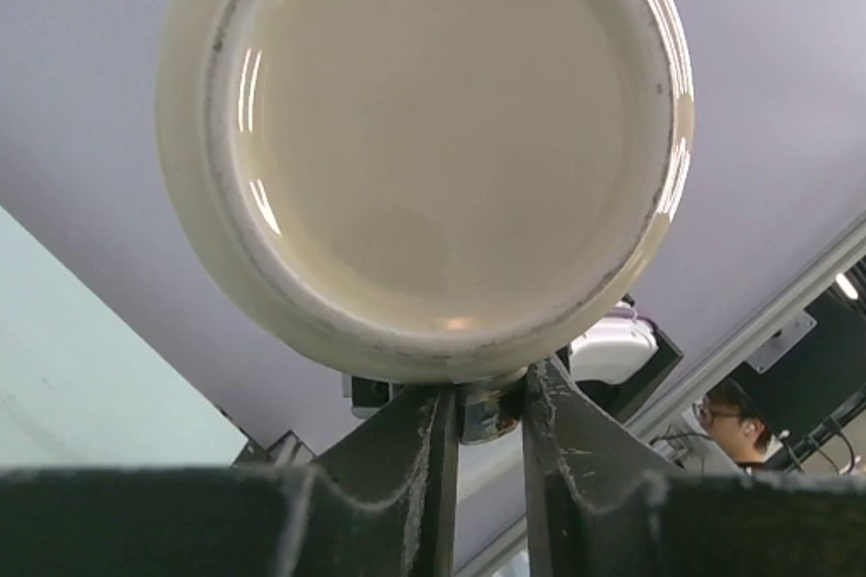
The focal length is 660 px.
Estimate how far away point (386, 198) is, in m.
0.112
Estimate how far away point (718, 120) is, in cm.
79.2
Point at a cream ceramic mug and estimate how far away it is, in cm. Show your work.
Location: (423, 92)
Endpoints: (158, 120), (692, 120)
Size in pixels = 692 − 158 = 534 px
Physical size ≈ 8.7 cm
Depth = focal length × physical size / size in pixels = 660 × 8.7 / 534 = 10.8 cm
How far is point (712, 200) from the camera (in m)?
0.815
